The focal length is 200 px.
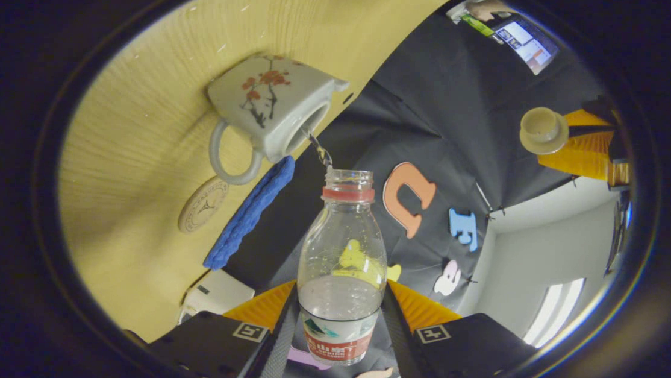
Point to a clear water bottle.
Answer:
(343, 258)

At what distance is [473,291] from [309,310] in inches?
125.36

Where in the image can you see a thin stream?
(320, 151)

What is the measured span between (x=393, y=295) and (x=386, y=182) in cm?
82.1

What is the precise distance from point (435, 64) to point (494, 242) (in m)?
3.23

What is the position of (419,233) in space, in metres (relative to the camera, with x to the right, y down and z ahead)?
(0.439, 0.262, 0.924)

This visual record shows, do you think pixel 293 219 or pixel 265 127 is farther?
pixel 293 219

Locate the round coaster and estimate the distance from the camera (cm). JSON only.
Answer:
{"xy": [202, 204], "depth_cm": 22.7}

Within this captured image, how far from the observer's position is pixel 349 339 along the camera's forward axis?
9.6cm

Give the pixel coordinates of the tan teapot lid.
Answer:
[543, 130]

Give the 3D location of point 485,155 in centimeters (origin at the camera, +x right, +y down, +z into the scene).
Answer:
(97.5, -26.2, 97.9)

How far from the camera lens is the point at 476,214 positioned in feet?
4.04

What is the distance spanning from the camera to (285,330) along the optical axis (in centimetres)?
7.4

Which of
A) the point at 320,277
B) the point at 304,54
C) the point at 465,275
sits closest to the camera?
the point at 320,277

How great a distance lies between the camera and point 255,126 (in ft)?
0.38

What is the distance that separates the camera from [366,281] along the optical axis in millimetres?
101

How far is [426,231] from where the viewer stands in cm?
94.7

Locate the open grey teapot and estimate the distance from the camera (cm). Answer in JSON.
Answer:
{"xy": [270, 105], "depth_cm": 11.8}

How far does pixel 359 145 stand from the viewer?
2.845 ft

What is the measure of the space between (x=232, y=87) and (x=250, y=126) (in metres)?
0.05

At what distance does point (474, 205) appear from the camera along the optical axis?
1.23 metres
